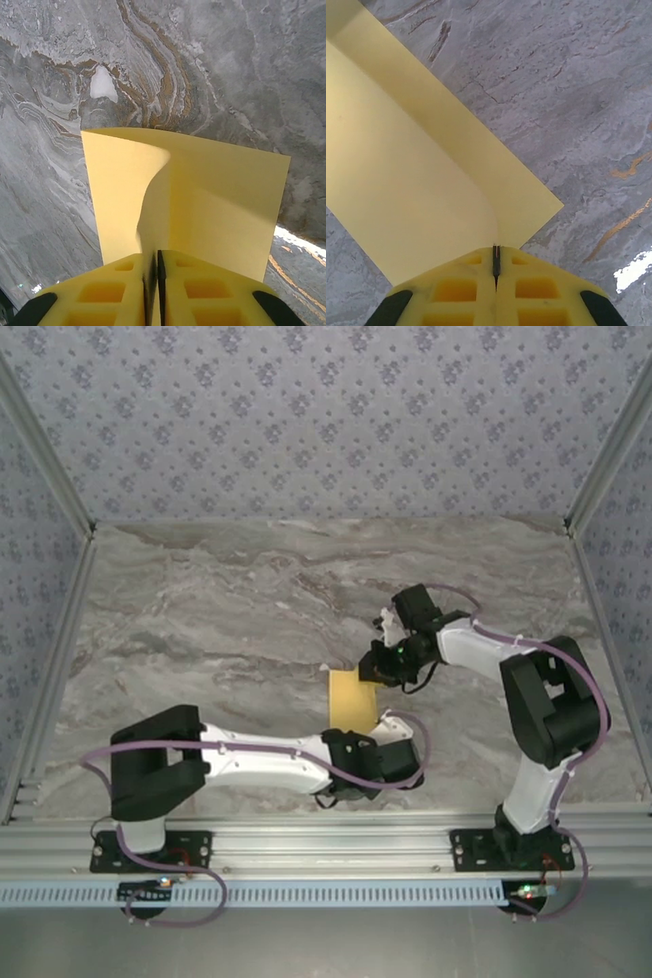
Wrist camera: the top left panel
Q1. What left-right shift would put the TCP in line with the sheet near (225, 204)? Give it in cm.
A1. It comes to 3.0 cm to the right.

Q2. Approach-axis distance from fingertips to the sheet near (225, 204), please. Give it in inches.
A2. The sheet near (225, 204): 0.9 in.

